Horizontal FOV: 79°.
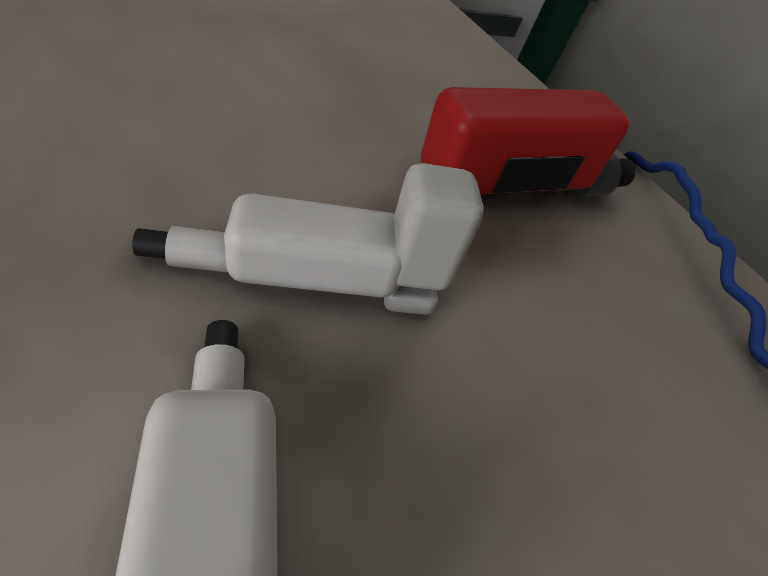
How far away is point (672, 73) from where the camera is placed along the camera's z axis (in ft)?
7.385

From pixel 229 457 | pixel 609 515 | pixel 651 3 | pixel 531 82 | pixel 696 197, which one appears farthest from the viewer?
pixel 651 3

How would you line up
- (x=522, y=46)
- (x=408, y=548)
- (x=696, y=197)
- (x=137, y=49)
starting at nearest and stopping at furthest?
(x=408, y=548) < (x=137, y=49) < (x=696, y=197) < (x=522, y=46)

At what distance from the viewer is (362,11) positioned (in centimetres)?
101.0

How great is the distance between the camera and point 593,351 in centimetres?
53.1

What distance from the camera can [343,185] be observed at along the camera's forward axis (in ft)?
1.980

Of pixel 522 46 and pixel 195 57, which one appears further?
pixel 522 46

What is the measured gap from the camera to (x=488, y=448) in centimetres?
41.7

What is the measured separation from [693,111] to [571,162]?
209.3 cm

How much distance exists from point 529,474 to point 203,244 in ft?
1.172

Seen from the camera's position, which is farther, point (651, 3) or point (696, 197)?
point (651, 3)

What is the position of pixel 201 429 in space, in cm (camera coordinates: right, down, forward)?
(-10.9, 8.5, 28.1)

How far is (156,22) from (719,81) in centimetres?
234.8

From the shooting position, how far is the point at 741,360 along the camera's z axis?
59.2cm

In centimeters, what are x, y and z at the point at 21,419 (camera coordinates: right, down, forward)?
(-25.7, 9.3, 33.2)

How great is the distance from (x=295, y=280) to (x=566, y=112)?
40.4 centimetres

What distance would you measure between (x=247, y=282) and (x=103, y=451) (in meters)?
0.175

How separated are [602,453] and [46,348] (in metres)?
0.492

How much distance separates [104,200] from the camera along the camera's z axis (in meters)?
0.481

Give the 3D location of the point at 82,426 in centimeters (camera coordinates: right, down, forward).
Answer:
(-21.9, 10.0, 34.0)

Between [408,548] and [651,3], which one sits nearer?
[408,548]

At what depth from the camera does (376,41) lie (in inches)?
36.51

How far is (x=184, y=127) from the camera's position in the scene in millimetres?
592
